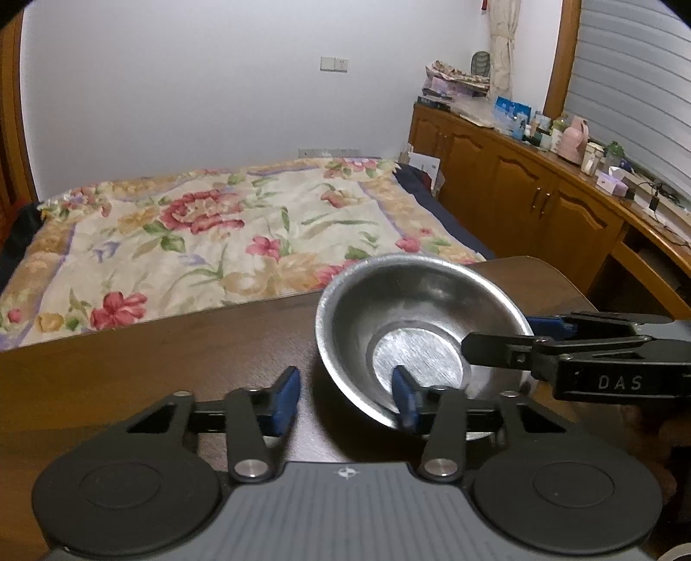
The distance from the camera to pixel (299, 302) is 0.220 m.
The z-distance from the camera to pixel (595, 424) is 0.166 m.
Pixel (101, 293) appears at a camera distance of 0.529 m.
